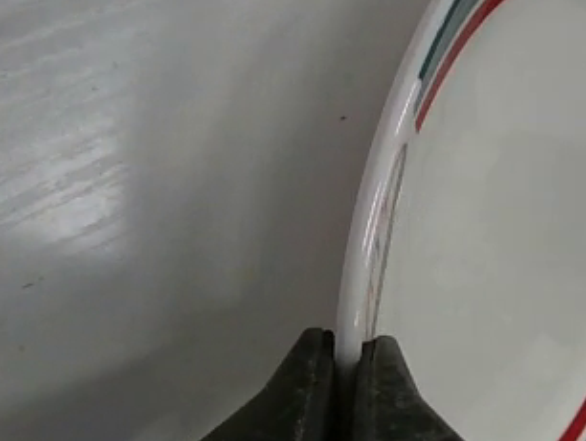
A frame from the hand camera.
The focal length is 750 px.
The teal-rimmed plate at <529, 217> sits 21.5 cm from the camera.
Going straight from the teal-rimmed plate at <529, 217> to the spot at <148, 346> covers 12.0 cm.
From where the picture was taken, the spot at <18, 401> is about 13.6 cm away.
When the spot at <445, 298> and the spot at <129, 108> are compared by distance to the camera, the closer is the spot at <129, 108>.
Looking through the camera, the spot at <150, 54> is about 14.2 cm away.
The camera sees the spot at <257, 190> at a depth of 16.0 cm.
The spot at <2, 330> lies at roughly 13.3 cm from the camera.
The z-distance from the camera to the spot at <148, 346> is 15.0 cm.
